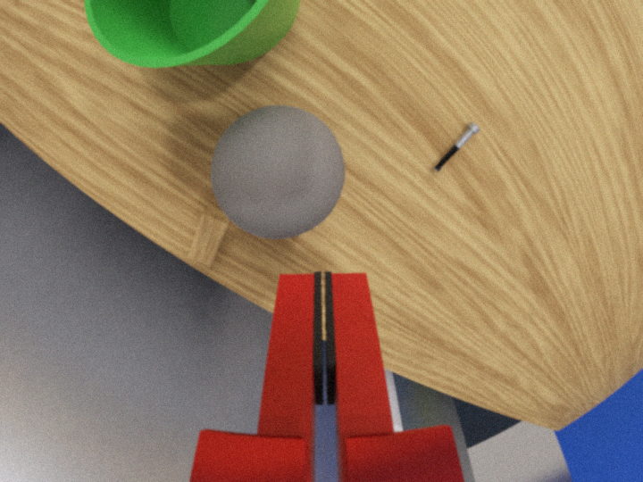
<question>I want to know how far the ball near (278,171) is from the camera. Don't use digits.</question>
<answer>Eleven centimetres.</answer>
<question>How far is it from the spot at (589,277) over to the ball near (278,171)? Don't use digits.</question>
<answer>Thirty-four centimetres.</answer>
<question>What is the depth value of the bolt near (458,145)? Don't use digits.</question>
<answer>Sixteen centimetres.</answer>
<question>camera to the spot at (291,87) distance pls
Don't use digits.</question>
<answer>Fifteen centimetres.</answer>
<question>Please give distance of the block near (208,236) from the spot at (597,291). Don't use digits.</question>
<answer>Forty-two centimetres.</answer>
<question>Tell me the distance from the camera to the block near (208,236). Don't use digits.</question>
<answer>Nineteen centimetres.</answer>
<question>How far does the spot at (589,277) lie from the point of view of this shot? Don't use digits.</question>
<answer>Twenty-three centimetres.</answer>
